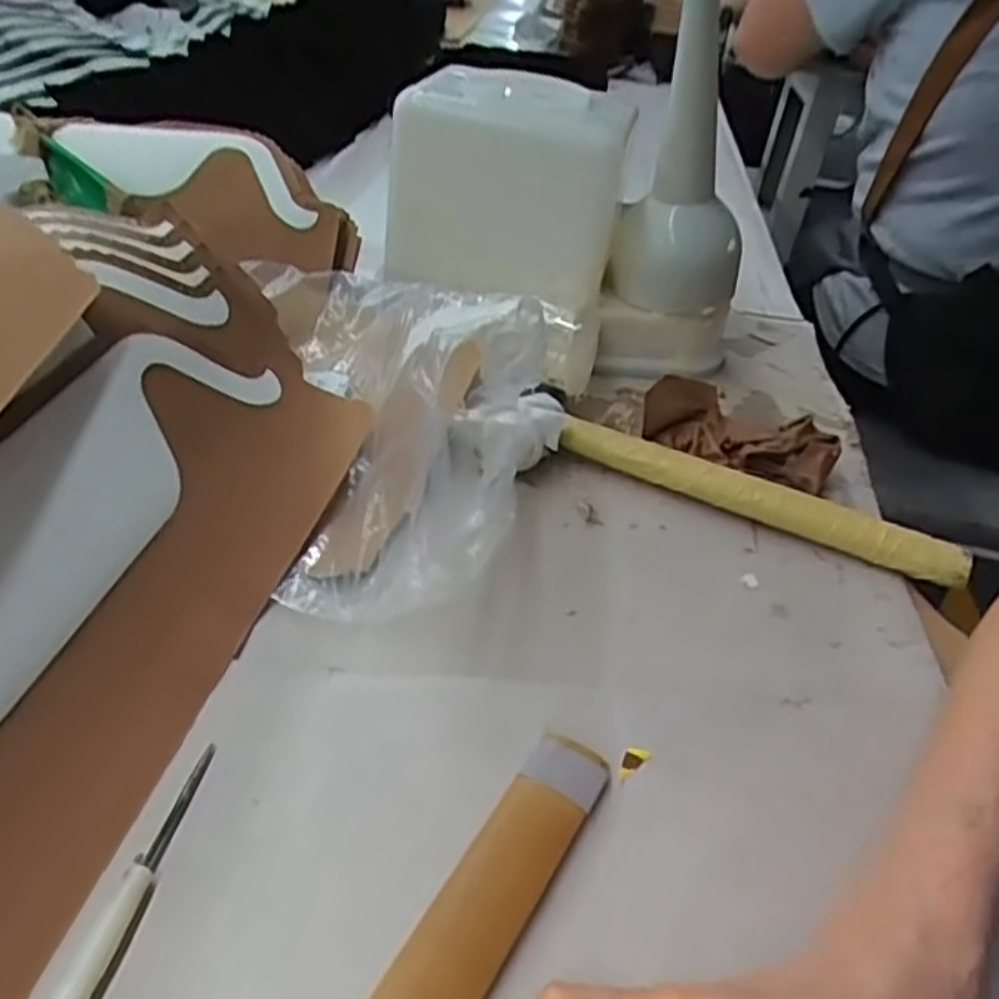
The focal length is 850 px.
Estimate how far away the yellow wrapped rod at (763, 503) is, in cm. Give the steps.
Endpoints: (561, 430), (970, 574)
Actual span ≈ 24.5 cm
Span in pixels = √((970 - 561)² + (574 - 430)²) = 434 px
Distance from the camera = focal length × actual span / span in pixels = 850 × 24.5 / 434 = 48.0 cm
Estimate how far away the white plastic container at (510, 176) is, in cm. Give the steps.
Endpoints: (389, 161), (617, 206)
Actual span ≈ 15.9 cm
Span in pixels = √((617 - 389)² + (206 - 161)²) = 232 px
Distance from the camera = focal length × actual span / span in pixels = 850 × 15.9 / 232 = 58.3 cm
